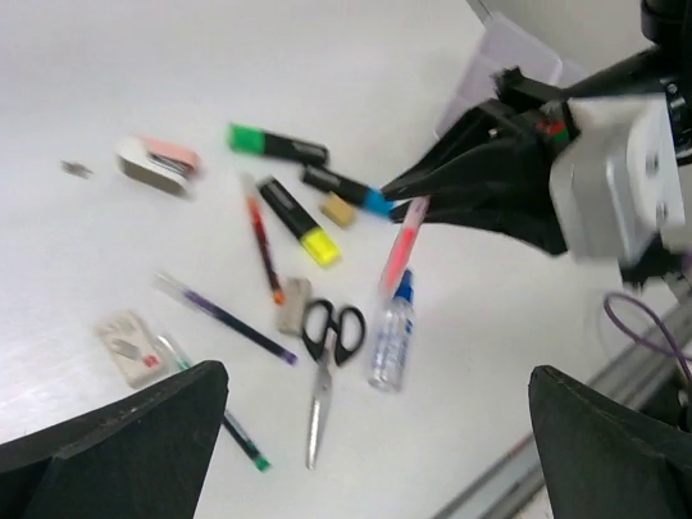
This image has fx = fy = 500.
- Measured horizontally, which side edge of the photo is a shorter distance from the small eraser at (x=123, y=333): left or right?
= left
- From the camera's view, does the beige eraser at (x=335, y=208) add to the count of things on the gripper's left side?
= yes
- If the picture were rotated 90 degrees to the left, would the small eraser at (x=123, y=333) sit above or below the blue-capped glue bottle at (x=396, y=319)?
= below
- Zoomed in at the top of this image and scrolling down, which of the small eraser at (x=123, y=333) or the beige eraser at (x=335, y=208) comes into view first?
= the beige eraser
